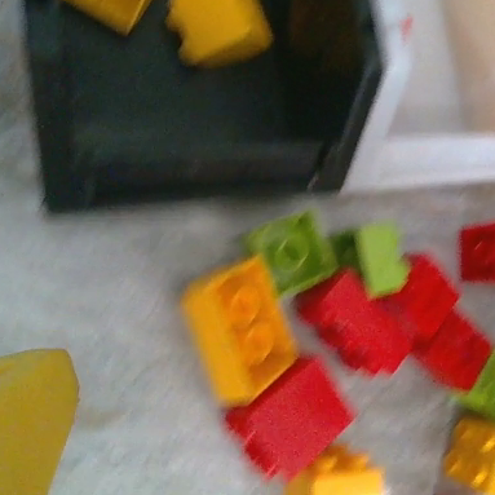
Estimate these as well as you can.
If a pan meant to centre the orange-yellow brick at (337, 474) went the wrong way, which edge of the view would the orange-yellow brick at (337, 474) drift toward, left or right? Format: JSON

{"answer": "right"}

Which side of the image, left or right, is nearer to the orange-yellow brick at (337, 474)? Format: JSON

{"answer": "right"}

